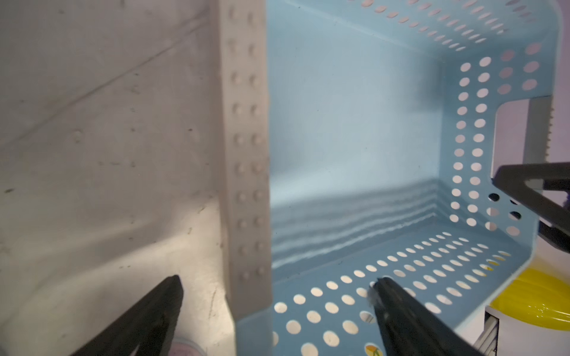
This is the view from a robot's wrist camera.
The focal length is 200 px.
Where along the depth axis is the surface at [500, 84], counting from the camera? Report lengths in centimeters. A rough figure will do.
20 cm.
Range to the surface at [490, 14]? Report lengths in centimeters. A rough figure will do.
15 cm.
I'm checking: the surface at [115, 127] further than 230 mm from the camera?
No.
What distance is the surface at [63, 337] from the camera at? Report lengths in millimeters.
99 mm.
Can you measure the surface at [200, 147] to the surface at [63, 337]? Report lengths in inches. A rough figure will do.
4 in.
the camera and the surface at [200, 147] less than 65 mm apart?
No.
